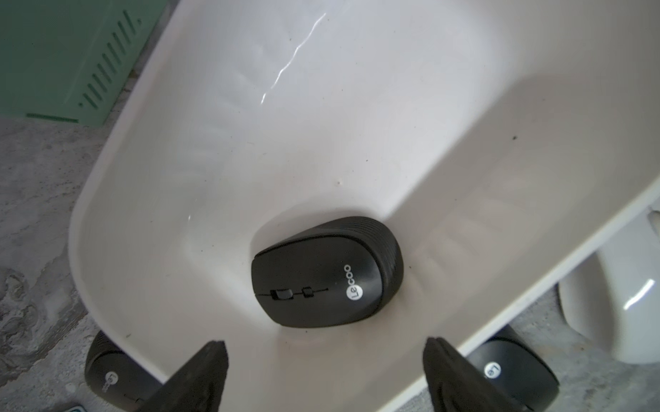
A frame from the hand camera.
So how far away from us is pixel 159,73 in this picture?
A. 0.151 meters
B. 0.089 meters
B
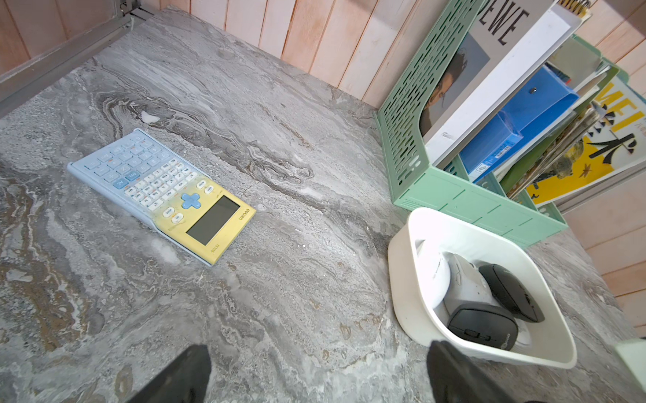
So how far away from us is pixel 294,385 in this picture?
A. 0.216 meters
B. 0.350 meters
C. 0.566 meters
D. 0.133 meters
A
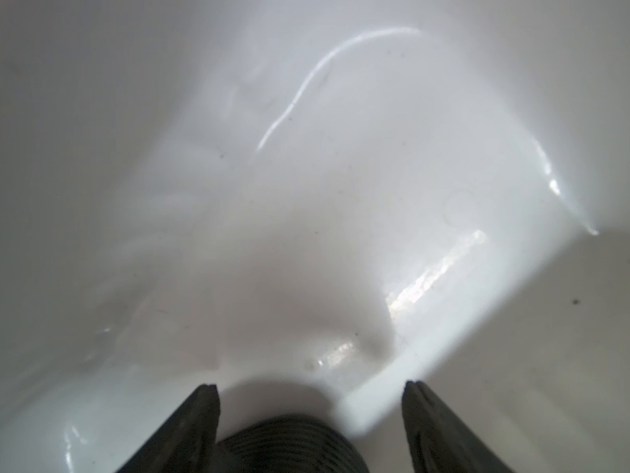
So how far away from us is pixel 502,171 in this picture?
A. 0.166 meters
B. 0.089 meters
B
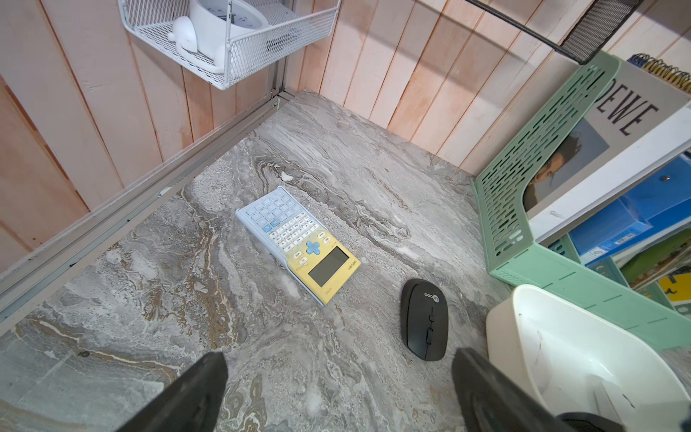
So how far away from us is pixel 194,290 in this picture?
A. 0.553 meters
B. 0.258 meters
B
